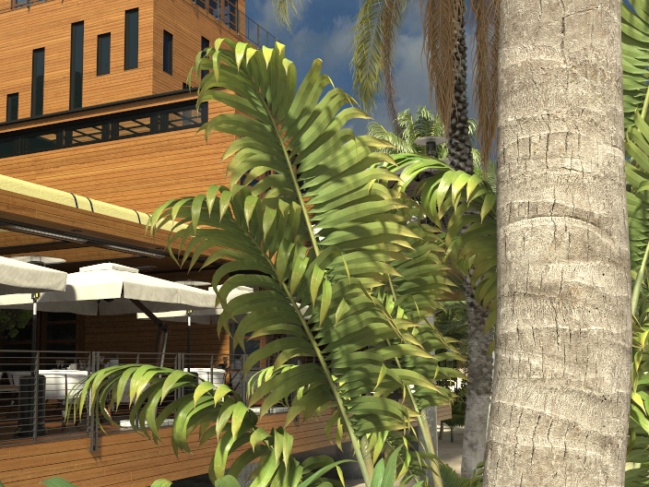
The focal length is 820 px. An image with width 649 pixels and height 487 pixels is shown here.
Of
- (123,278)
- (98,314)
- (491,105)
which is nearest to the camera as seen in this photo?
(123,278)

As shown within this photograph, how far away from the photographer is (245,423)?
3563mm

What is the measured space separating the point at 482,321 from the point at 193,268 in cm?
778

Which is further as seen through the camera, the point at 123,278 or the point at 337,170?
the point at 123,278

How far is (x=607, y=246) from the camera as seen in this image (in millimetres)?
2362

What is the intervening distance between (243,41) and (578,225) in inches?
1378

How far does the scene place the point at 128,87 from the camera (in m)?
29.9

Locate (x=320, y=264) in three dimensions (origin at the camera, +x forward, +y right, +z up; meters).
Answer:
(3.57, -0.02, -0.09)

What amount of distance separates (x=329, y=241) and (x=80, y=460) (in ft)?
21.8

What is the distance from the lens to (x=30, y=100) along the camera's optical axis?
31863 mm

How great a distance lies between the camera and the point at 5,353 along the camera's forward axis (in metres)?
20.1

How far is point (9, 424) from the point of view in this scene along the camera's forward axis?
11.7m

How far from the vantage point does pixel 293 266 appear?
336 centimetres

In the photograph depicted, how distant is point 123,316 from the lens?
18.7 metres

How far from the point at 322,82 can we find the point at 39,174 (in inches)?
718

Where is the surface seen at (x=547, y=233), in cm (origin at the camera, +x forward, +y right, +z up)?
(238, 65, 3)

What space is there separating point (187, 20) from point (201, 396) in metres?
30.3

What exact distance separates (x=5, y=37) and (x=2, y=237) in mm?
20997

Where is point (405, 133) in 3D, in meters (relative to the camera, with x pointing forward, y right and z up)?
(41.89, 4.12, 5.62)

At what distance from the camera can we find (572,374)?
2.29m

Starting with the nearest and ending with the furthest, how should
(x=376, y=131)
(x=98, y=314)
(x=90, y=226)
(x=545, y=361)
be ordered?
(x=545, y=361) < (x=90, y=226) < (x=98, y=314) < (x=376, y=131)

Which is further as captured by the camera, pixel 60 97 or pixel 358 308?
pixel 60 97
